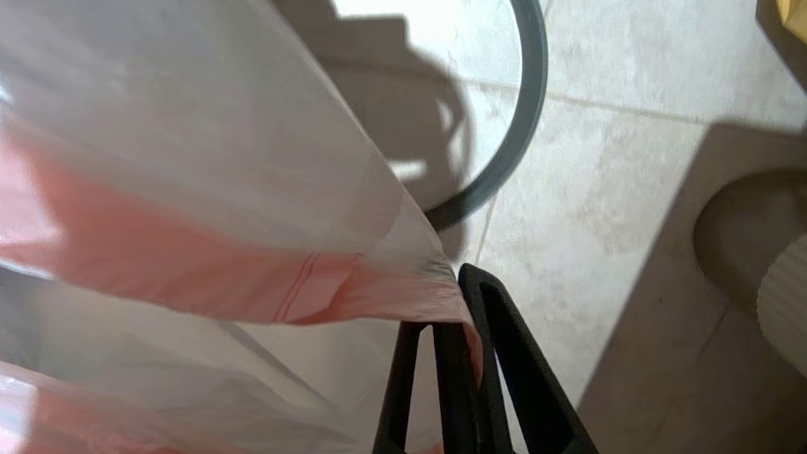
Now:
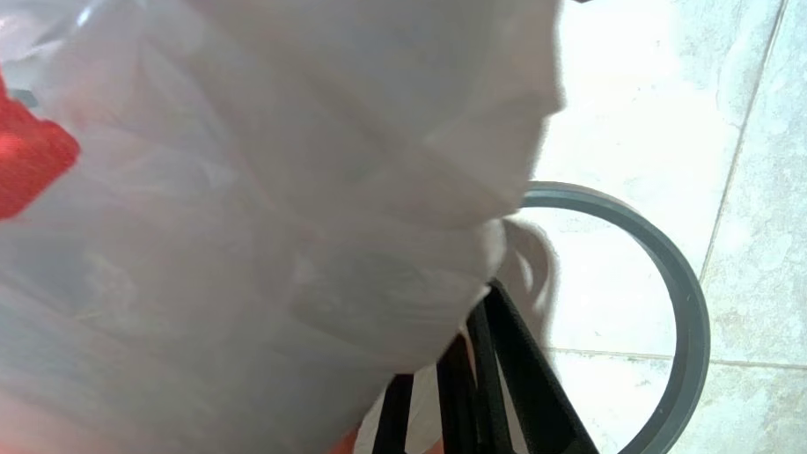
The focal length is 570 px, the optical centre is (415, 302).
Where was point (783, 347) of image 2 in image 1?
[619, 89]
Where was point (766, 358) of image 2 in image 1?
[604, 99]
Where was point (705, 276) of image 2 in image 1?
[551, 4]
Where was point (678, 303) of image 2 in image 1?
[524, 31]
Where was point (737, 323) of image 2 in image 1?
[580, 59]
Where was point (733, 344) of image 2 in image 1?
[575, 81]
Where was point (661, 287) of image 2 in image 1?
[511, 13]
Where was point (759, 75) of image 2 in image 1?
out of view
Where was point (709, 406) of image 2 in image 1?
[552, 144]
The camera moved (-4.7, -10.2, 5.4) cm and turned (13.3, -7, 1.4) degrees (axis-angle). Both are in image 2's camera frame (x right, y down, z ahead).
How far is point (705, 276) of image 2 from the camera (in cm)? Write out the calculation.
In image 1: (551, 4)
Lens distortion: small
Corrected for the turn = (551, 4) rotated by (-13.3, 7, -1.4) degrees = (606, 146)
Parallax in y = 146 - 276 = -130 px
Pixels from centre = 146 - 302 = -156 px
Depth = (focal length * move down - pixels from centre * move ahead) / parallax = (570 * (-10.2) - (-156) * 5.4) / (-130) = (-5814 - (-842.4)) / (-130) = -4971.6 / (-130) = 38.2 cm
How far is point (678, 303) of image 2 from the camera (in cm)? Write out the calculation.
In image 1: (524, 31)
Lens distortion: small
Corrected for the turn = (524, 31) rotated by (-13.3, 7, -1.4) degrees = (582, 171)
Parallax in y = 171 - 303 = -132 px
Pixels from centre = 171 - 302 = -131 px
Depth = (focal length * move down - pixels from centre * move ahead) / parallax = (570 * (-10.2) - (-131) * 5.4) / (-132) = (-5814 - (-707.4)) / (-132) = -5106.6 / (-132) = 38.7 cm
